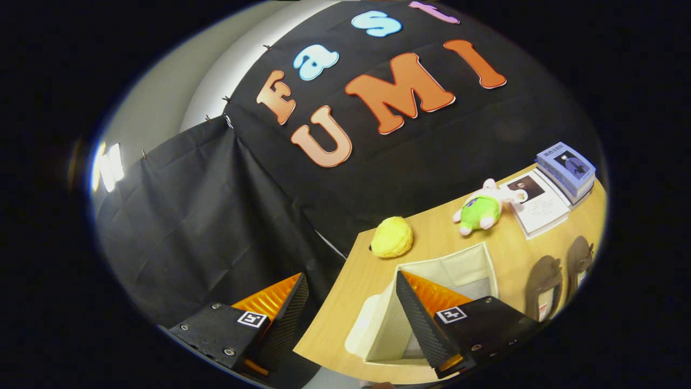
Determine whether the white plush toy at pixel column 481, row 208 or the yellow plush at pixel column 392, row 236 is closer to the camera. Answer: The white plush toy is in front.
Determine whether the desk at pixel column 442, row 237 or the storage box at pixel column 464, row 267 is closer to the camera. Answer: The storage box is in front.
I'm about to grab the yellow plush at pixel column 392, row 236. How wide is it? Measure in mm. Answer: Close to 152mm.
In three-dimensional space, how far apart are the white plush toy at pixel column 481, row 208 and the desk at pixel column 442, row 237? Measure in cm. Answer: Roughly 20.6cm in a straight line.
